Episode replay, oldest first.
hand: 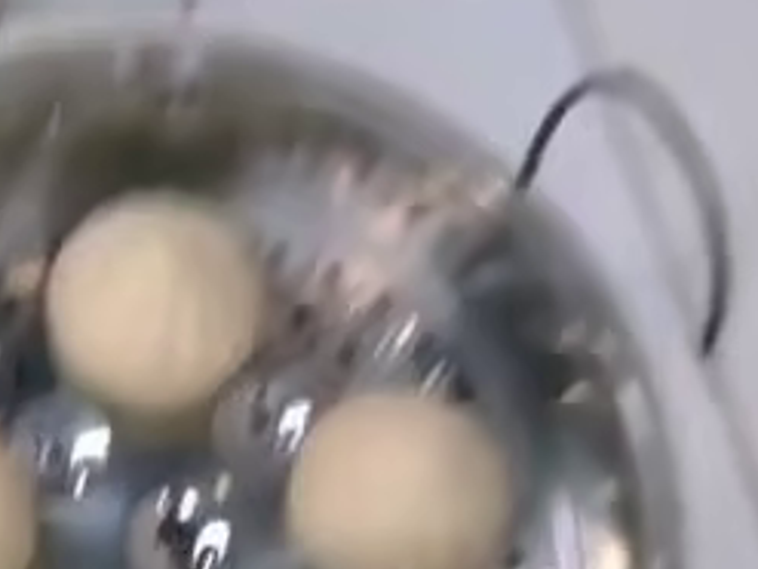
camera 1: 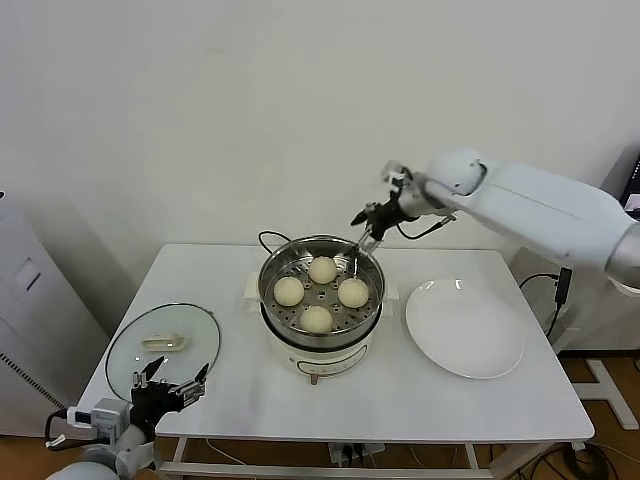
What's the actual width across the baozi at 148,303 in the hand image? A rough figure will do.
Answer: Approx. 7 centimeters
